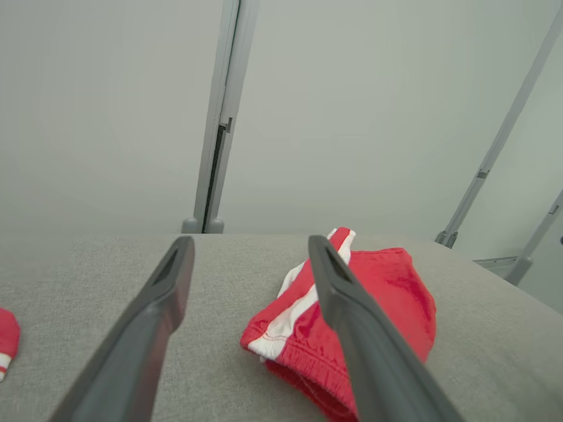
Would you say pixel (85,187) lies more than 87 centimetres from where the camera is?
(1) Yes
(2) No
2
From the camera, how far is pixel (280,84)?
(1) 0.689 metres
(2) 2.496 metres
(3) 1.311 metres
1
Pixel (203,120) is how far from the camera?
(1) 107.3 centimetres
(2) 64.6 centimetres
2
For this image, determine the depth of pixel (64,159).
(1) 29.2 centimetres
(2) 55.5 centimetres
2
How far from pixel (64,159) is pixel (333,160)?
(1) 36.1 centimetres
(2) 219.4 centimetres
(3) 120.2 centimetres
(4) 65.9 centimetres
4
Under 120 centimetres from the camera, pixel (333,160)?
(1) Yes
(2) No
1
